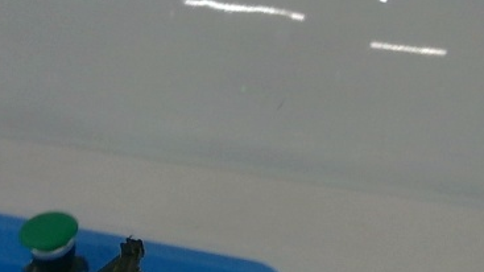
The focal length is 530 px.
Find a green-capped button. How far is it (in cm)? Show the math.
Pixel: (46, 231)
Edge pixels: (20, 231), (77, 231)
Size in pixels = 77 - 20 = 57 px
Physical size ≈ 3.8 cm
Depth = focal length * physical size / size in pixels = 530 * 3.8 / 57 = 35.3 cm
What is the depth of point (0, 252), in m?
0.432
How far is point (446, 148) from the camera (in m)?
0.589
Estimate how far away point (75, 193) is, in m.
0.526
